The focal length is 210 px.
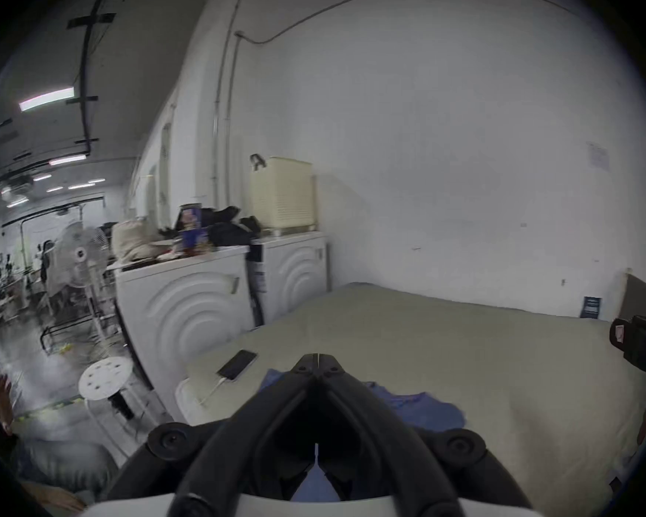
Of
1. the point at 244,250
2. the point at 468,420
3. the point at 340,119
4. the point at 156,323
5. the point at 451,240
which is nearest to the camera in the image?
the point at 468,420

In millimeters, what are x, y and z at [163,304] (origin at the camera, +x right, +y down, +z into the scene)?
(-561, 154, 585)

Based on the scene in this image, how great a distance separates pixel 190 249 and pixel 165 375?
1.660ft

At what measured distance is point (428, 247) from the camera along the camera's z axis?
1160 millimetres

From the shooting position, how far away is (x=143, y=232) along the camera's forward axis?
64.5 cm

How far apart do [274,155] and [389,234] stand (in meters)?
1.251

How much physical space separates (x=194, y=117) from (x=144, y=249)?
139.9 centimetres

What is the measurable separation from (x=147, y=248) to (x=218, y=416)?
2.176 ft

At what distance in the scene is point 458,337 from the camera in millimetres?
679

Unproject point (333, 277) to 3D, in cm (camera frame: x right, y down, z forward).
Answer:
(8.1, 14.2, 159.7)

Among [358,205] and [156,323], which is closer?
[156,323]

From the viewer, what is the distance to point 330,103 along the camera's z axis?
133.7 centimetres

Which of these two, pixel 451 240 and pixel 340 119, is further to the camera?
pixel 340 119

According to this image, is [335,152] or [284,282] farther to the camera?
[335,152]

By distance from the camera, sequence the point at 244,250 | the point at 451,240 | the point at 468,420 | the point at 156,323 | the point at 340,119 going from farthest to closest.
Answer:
the point at 340,119
the point at 451,240
the point at 244,250
the point at 156,323
the point at 468,420

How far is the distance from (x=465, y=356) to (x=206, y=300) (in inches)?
38.68

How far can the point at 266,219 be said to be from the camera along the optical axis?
127.8 cm

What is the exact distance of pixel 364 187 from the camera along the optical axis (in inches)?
52.45

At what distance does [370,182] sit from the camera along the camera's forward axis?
1301 mm

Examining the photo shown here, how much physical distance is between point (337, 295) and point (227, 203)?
1.234 meters

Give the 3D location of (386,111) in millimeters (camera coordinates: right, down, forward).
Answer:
(418, -969, 1126)

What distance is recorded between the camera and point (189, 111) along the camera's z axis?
4.387ft

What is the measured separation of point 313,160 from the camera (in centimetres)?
152.4
